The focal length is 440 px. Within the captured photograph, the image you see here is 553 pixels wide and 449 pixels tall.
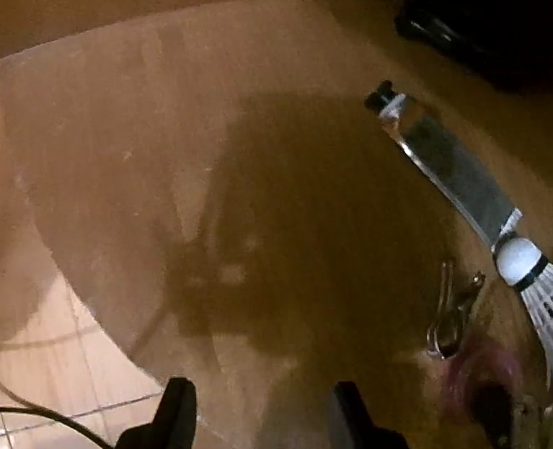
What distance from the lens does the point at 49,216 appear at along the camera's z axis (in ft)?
0.614

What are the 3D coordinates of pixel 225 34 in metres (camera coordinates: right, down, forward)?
(-0.028, -0.109, 0.234)

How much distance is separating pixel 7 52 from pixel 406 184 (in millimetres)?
246

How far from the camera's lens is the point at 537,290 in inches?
7.61

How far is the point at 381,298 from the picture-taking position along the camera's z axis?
0.197 metres

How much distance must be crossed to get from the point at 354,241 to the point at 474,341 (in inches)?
3.12

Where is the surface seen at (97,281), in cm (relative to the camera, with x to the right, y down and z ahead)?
(-7.9, 2.4, 18.2)

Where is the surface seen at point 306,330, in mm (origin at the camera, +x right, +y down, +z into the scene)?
(13, 46, 188)

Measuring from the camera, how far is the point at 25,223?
0.985 feet

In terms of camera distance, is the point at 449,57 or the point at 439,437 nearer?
the point at 439,437

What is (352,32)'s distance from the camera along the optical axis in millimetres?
247

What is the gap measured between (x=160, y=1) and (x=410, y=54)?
153 millimetres

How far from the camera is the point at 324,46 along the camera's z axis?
24.0 centimetres

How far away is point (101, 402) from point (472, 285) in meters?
0.244

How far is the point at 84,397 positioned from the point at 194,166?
18.1 cm

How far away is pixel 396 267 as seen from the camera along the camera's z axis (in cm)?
20.4

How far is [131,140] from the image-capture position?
0.205m

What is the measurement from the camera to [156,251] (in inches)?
7.46

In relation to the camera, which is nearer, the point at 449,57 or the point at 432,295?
the point at 432,295

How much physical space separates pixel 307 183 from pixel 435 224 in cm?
6.9

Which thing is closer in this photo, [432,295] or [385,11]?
[432,295]
